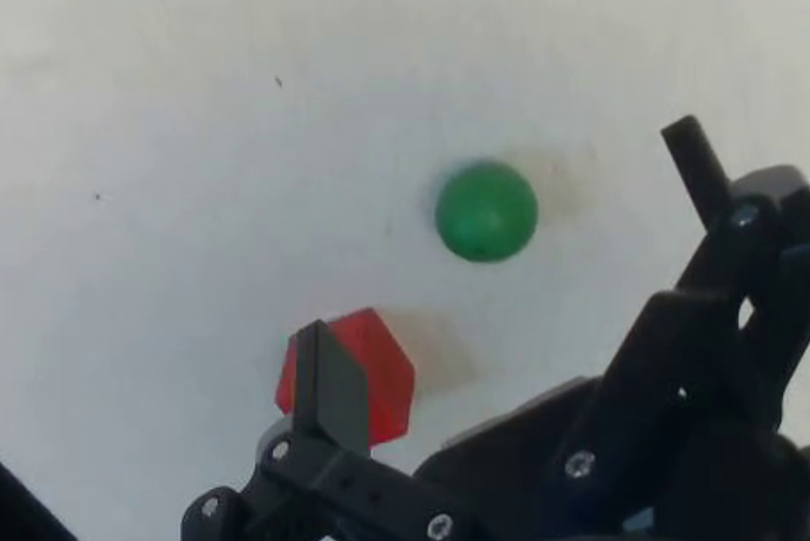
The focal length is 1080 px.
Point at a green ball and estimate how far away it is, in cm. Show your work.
Pixel: (487, 208)
Endpoints: (441, 236), (532, 190)
Apparent span = sqrt((532 - 441)^2 + (236 - 190)^2) = 102 px
Real span: about 4.3 cm
Depth = focal length * real span / apparent span = 1080 * 4.3 / 102 = 45.5 cm
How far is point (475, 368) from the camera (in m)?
0.567
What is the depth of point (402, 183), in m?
0.490
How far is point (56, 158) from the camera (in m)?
0.505
